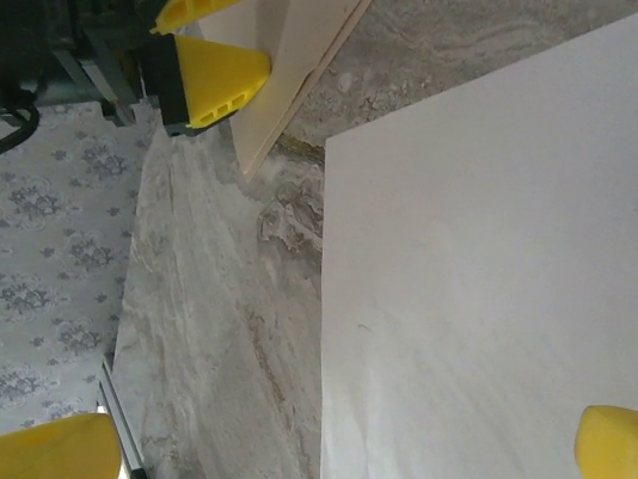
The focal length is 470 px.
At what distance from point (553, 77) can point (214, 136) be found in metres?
0.28

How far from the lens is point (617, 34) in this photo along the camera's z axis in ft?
0.42

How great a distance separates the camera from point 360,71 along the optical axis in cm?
22.6

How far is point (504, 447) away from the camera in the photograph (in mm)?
147

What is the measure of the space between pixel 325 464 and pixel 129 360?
37.2 cm

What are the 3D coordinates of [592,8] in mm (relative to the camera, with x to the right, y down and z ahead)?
(81, -69, 136)

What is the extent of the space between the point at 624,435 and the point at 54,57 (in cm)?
25.4

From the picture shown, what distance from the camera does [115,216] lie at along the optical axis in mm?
594

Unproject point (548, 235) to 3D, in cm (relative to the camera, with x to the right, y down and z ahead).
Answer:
(7.0, -0.1, 13.9)

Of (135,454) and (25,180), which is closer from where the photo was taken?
(135,454)

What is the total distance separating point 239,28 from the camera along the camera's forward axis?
346 mm

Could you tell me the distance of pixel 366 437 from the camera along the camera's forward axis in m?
0.20

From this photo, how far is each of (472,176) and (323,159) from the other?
0.322 feet

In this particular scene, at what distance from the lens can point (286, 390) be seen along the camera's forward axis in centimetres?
25.8

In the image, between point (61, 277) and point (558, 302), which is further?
point (61, 277)

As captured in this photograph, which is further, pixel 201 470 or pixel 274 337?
pixel 201 470

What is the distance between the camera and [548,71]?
144mm

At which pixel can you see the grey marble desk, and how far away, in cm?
(210, 326), 34.8 cm
